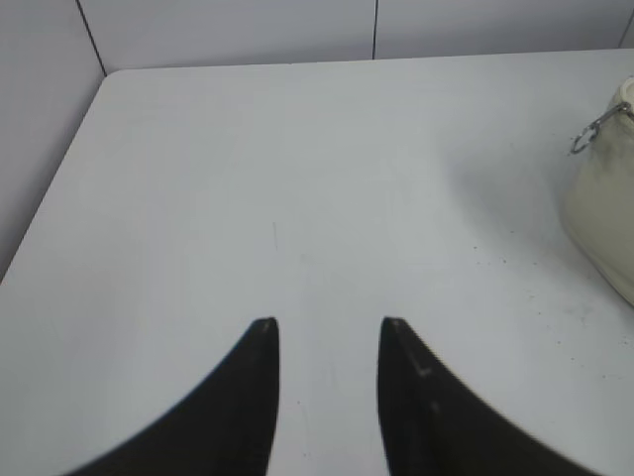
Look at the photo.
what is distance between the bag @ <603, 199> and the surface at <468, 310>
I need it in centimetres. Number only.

14.2

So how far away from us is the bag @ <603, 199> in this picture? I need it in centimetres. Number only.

40.0

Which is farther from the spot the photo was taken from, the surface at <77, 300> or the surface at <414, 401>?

surface at <77, 300>

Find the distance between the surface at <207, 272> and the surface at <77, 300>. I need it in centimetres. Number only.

11.2

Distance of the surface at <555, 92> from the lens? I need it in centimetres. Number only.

61.8

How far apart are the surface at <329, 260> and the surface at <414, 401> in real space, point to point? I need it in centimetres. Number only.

36.5

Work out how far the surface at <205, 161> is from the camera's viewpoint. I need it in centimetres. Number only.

55.0

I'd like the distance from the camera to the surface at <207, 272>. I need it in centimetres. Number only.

44.3

